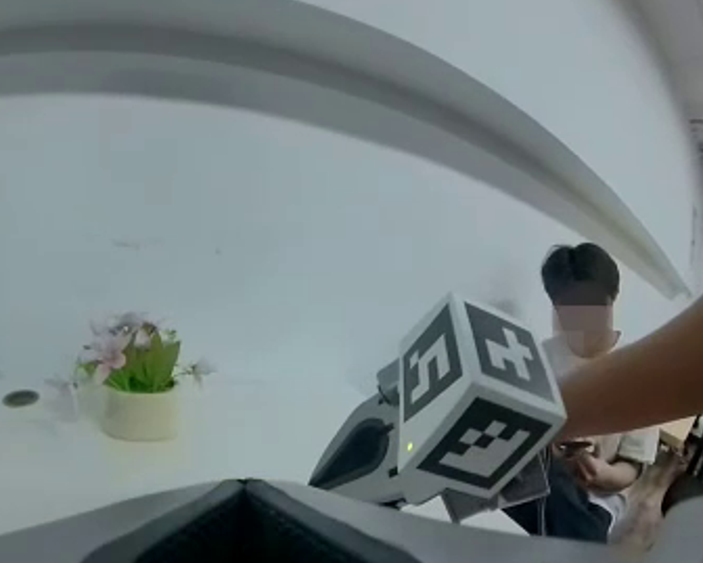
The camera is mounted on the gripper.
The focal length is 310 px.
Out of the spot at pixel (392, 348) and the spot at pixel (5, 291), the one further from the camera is the spot at pixel (392, 348).
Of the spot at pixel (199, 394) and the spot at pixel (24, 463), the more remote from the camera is the spot at pixel (199, 394).
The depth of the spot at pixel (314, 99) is 0.619 m.
